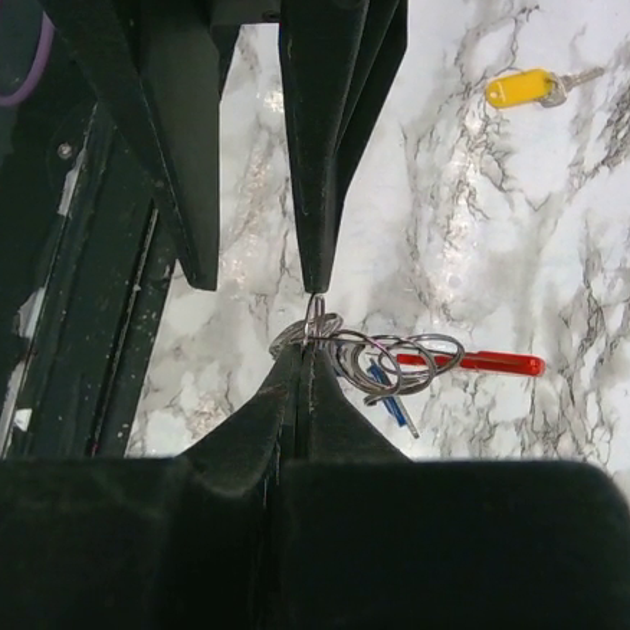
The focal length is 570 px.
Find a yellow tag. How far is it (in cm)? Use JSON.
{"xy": [524, 87], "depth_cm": 41.8}
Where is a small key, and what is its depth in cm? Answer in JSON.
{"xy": [563, 84], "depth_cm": 41.8}
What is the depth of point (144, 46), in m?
0.12
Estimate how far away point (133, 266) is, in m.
0.43
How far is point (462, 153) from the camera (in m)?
0.42
